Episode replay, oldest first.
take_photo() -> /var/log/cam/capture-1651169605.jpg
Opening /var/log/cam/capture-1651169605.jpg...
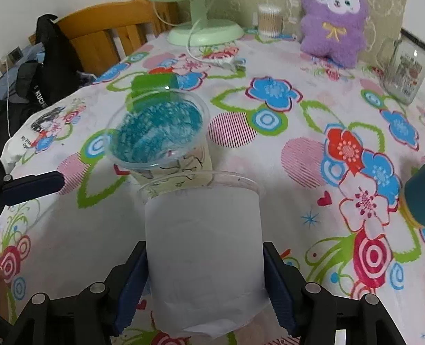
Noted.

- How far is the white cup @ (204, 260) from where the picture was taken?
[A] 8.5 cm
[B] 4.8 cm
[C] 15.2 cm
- A
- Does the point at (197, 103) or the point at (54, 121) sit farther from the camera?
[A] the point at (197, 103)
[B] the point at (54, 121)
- B
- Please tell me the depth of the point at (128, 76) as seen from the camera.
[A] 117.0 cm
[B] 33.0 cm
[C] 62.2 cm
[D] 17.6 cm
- B
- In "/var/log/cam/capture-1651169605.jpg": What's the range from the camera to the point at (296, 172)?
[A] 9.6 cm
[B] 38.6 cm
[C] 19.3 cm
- C
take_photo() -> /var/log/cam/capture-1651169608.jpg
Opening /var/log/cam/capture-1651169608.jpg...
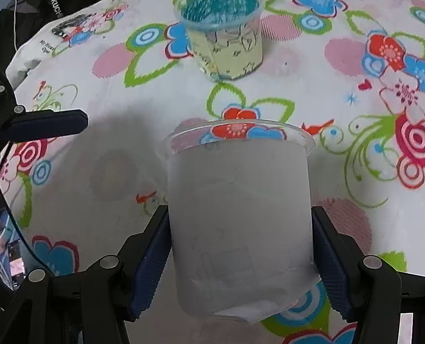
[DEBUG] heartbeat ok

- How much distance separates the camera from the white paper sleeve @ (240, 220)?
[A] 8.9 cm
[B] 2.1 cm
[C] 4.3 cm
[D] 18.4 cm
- A
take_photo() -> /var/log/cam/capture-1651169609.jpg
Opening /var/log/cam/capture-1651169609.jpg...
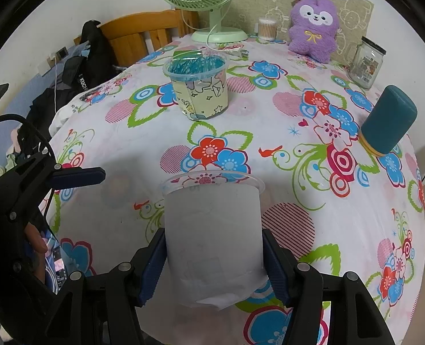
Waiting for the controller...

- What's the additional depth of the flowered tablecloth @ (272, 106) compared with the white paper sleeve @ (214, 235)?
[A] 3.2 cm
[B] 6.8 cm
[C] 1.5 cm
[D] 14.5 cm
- D
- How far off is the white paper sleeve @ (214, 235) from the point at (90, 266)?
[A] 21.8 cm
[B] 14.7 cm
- B
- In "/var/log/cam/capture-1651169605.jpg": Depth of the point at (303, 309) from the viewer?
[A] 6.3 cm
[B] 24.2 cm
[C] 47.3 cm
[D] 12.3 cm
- A
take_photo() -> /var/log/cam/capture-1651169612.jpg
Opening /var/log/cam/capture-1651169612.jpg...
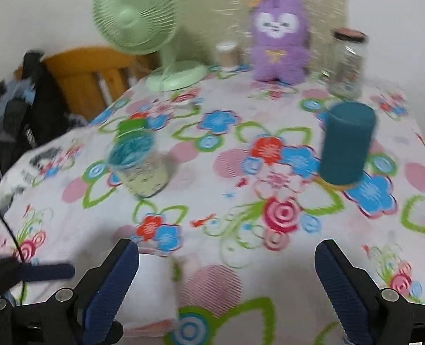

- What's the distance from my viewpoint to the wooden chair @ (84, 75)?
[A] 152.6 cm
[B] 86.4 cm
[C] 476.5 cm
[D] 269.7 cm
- B
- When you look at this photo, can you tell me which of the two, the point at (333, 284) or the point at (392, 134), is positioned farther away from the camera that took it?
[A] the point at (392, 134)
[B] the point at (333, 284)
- A
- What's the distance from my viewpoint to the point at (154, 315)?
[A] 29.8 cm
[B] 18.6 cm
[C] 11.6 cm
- B
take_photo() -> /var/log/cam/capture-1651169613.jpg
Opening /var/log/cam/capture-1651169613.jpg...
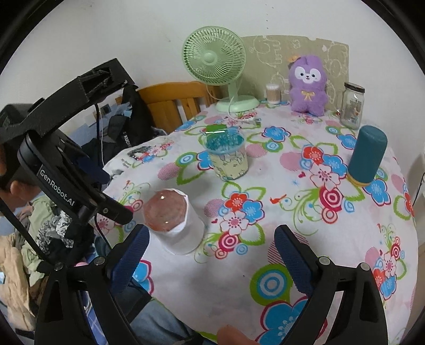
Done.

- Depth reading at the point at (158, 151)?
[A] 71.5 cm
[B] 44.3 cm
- B
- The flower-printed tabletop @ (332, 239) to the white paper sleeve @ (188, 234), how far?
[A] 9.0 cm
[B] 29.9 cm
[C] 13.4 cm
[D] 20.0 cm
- D
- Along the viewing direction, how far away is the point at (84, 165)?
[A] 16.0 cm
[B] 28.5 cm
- A
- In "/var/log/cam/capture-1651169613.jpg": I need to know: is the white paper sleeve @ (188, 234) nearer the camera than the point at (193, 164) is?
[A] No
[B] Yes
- B
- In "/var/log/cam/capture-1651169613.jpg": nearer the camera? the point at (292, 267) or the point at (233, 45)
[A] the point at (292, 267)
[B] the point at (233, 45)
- A
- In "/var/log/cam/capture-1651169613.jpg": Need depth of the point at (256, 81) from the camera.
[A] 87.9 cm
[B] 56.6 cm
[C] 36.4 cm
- B
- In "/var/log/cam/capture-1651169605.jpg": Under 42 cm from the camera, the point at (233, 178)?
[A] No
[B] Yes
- B
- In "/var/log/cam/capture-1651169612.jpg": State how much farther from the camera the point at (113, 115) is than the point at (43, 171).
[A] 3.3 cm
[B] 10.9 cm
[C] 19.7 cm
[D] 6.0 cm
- B
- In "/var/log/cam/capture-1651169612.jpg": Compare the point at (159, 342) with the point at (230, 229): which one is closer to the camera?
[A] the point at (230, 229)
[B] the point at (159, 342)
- B
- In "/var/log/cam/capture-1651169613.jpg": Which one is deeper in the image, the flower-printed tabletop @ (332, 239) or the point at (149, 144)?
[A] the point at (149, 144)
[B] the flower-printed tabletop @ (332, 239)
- A
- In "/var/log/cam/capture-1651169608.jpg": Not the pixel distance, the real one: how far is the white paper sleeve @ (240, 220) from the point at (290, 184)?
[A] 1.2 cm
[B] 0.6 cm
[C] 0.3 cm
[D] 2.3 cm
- D
